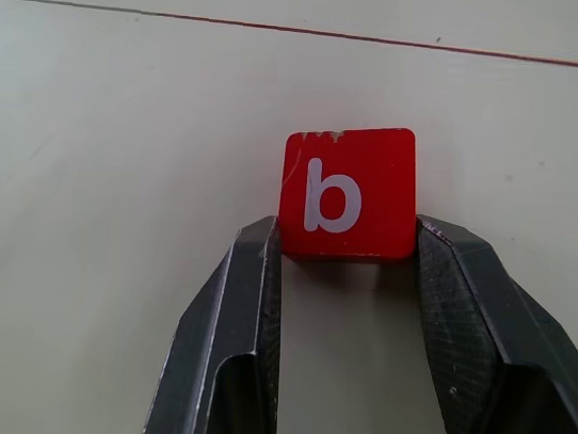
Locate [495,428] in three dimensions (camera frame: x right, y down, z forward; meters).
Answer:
(0.030, 0.031, 0.063)

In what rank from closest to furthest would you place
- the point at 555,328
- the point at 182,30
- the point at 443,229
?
1. the point at 555,328
2. the point at 443,229
3. the point at 182,30

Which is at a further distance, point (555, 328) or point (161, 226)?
point (161, 226)

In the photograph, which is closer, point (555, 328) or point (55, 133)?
point (555, 328)

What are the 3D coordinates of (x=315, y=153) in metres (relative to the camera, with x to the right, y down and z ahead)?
(0.006, -0.016, 0.103)

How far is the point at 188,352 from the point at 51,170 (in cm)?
10.5

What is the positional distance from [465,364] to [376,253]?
31mm

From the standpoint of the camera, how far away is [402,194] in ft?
0.312

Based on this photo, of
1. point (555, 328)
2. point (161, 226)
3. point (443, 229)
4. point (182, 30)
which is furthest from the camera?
point (182, 30)

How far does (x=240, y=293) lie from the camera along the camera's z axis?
0.232 feet

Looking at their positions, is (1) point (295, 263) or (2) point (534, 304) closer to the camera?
(2) point (534, 304)

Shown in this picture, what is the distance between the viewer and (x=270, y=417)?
0.071m

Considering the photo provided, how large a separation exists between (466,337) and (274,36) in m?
0.121

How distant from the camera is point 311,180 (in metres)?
0.101

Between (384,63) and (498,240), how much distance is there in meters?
0.066

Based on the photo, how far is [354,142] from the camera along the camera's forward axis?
10.2 cm

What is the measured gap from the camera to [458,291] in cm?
7.1

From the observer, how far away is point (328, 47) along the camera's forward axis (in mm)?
141

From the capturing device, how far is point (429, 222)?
9.2 cm

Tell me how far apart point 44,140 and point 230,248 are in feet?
0.336

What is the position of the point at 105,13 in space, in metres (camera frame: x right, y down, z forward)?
(-0.080, -0.088, 0.175)

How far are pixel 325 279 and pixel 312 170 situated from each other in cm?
2.7

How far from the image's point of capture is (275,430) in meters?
0.074
